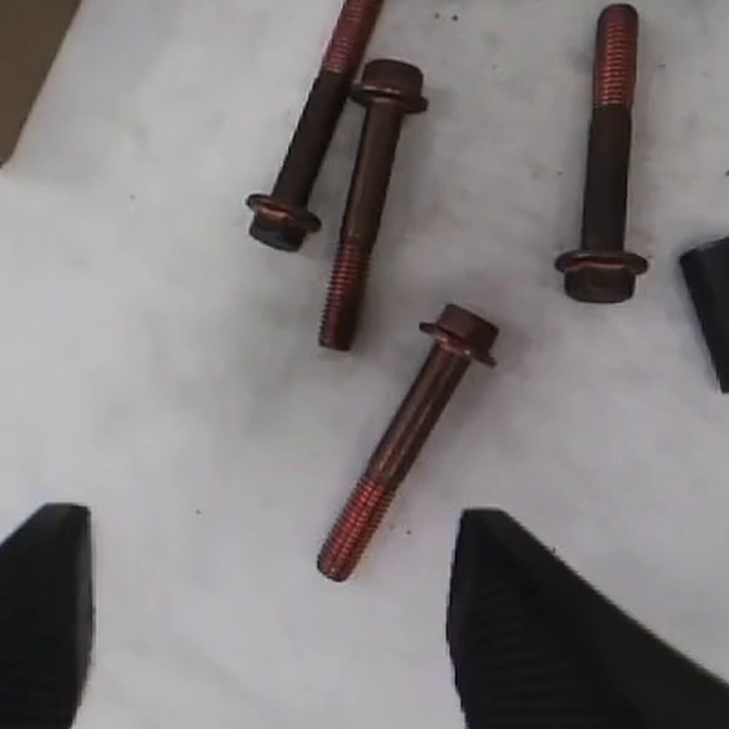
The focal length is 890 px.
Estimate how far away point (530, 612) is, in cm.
8.9
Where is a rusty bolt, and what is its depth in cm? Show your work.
Location: (599, 271)
Endpoints: (602, 15), (602, 301)
Apparent size = 301 - 15 = 286 px
Real size ≈ 7.2 cm
Depth = focal length * real size / apparent size = 890 * 7.2 / 286 = 22.4 cm
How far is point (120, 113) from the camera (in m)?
0.253
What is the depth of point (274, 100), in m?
0.244
